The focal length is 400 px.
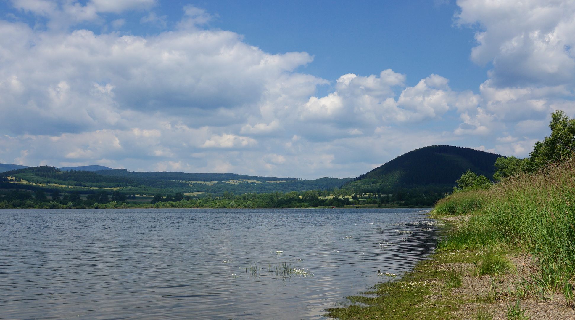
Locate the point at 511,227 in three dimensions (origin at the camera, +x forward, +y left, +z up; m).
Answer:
(26.84, -14.87, -4.45)

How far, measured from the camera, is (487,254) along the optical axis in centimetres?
2195

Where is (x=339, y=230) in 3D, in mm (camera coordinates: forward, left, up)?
(68250, -8750, -11875)

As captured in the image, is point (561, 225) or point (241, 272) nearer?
point (561, 225)

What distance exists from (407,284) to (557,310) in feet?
26.1

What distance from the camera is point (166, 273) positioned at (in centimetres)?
2738

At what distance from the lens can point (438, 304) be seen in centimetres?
1616

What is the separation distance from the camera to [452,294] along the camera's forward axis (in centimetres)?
1759

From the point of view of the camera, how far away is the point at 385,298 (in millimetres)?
18250

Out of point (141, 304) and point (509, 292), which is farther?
point (141, 304)

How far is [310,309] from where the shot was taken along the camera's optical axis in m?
17.0

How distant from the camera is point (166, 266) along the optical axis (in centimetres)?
3022

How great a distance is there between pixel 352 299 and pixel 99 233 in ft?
182

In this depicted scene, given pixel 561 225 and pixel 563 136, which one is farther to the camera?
pixel 563 136

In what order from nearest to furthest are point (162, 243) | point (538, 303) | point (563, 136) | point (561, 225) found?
point (538, 303) < point (561, 225) < point (162, 243) < point (563, 136)

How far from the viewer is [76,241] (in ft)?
167

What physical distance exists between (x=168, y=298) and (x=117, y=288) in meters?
4.46

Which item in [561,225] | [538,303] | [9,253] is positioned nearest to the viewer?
[538,303]

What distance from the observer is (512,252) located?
1022 inches

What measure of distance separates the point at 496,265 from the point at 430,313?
7585 mm

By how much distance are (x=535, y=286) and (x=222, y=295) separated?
13.8 m

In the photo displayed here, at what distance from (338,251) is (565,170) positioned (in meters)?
21.3

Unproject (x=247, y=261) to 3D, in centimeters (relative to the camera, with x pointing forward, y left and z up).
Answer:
(3241, 320, -813)
